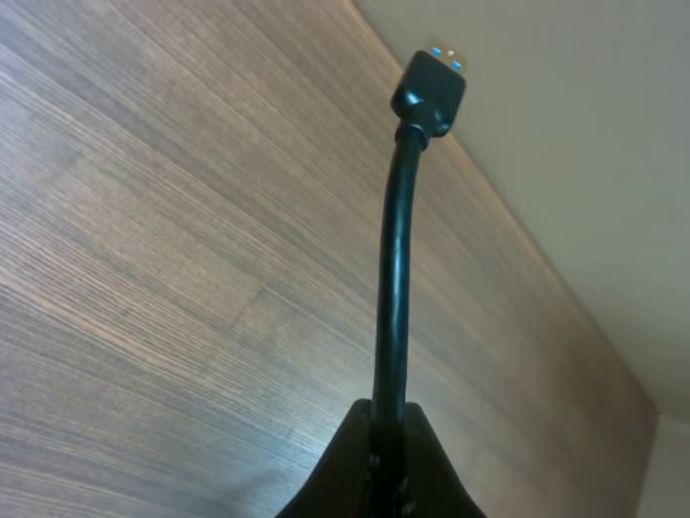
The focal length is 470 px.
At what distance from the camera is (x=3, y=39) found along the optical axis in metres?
0.314

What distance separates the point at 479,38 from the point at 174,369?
0.394 m

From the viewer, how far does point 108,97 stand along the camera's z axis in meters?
0.347

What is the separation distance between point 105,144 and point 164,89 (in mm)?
62

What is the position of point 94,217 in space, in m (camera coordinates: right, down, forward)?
(-0.174, -0.029, 0.343)

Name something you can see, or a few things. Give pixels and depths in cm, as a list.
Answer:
- pale wall (677,173): 42.9 cm

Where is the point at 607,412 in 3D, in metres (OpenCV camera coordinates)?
(0.472, 0.276, 0.792)

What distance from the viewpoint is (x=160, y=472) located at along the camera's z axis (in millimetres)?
369

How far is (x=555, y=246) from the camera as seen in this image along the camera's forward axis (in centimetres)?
64.2

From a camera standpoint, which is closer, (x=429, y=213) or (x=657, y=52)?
(x=657, y=52)

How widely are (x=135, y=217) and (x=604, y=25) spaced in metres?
0.393

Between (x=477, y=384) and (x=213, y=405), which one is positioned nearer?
(x=213, y=405)

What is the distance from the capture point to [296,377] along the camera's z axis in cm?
43.5

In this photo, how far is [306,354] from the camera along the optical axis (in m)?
0.441

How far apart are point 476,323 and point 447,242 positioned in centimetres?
11.5

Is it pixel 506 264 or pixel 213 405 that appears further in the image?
pixel 506 264

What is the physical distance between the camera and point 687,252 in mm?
510

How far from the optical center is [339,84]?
18.10 inches
